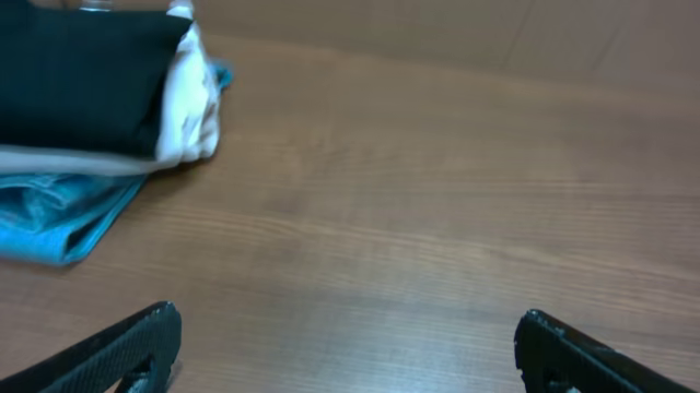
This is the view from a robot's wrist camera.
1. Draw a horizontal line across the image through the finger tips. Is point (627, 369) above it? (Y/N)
N
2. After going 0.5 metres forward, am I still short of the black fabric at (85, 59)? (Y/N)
N
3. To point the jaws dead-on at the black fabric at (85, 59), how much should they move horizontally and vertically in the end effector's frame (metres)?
left by 0.196 metres, then up by 0.050 metres
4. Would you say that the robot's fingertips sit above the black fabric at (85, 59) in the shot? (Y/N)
N
